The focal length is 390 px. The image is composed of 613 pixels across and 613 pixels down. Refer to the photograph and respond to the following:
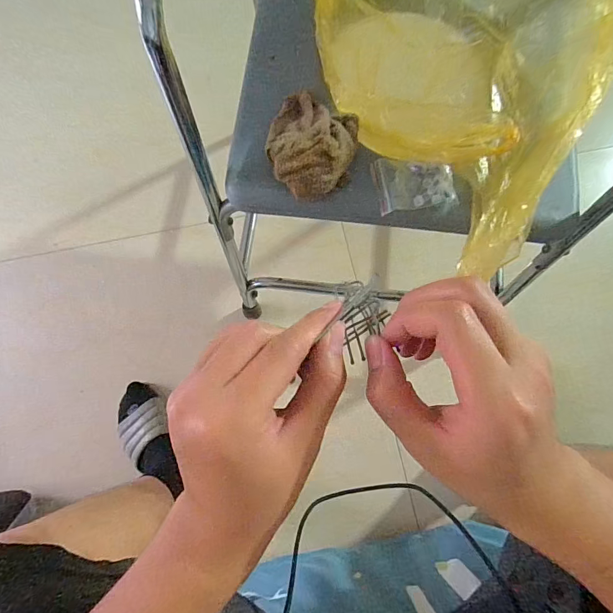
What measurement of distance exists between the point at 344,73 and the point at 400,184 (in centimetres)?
17.0

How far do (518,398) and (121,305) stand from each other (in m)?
0.85

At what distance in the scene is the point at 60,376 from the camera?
818 millimetres

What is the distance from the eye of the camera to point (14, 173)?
0.95m

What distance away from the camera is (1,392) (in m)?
0.79

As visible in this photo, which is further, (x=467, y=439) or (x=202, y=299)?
(x=202, y=299)

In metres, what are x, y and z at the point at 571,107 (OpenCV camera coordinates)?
(0.293, -0.220, 0.433)

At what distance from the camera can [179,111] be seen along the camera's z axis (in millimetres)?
390

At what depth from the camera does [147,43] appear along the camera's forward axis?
0.33 m

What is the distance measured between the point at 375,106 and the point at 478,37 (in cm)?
17.7

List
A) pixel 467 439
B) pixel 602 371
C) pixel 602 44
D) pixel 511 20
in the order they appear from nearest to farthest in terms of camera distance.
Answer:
pixel 467 439, pixel 602 44, pixel 511 20, pixel 602 371

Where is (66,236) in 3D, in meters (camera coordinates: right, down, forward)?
(-0.548, -0.159, 0.894)

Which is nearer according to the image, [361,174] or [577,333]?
[361,174]

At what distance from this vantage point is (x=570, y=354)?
0.84 metres

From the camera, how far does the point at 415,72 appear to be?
0.52 metres

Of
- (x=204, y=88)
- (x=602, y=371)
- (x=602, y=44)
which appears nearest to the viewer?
(x=602, y=44)

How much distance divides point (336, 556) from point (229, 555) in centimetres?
57.9

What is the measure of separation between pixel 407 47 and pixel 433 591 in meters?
0.72

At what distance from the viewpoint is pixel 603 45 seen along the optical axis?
0.43 metres

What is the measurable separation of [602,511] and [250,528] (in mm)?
181

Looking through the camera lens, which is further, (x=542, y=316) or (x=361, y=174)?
(x=542, y=316)

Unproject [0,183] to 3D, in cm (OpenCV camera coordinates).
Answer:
(-72.6, -29.3, 92.8)

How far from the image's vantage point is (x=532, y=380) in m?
0.17
